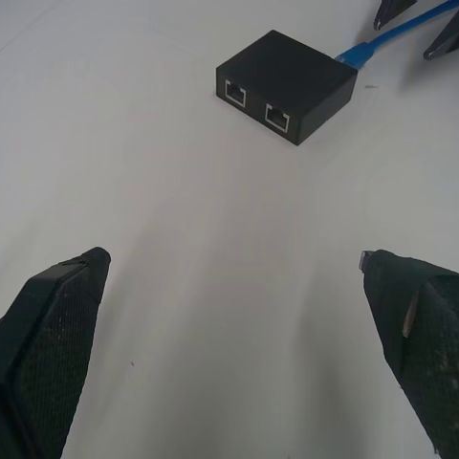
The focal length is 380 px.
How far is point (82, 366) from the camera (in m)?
0.083
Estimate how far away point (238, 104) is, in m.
0.195
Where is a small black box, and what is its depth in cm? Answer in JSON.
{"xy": [291, 86], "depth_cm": 18.4}
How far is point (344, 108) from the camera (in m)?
0.193
